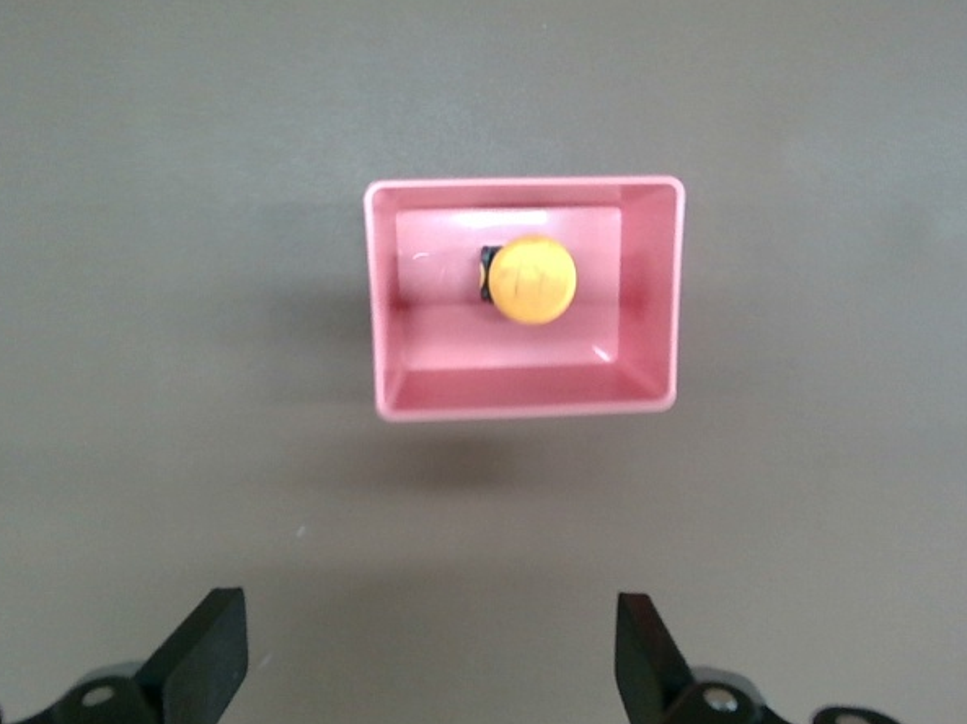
**As the gripper's camera sees it, which way, up or down, to aim at the yellow button?**
Up.

**As the gripper's camera sees it, which way, up or down, to aim at the bin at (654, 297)?**
Up.

**Would a 10 cm advance of the TCP along its approach vector fall short of the bin? Return a boolean.**
True

**Does the end effector need a leftward or rightward shift to align with the yellow button?**
Right.

**What's the approach-axis offset to the yellow button from the fingertips?**
12.2 cm.

**what's the side-to-side gap from the fingers to the bin**
Right by 10.3 cm.

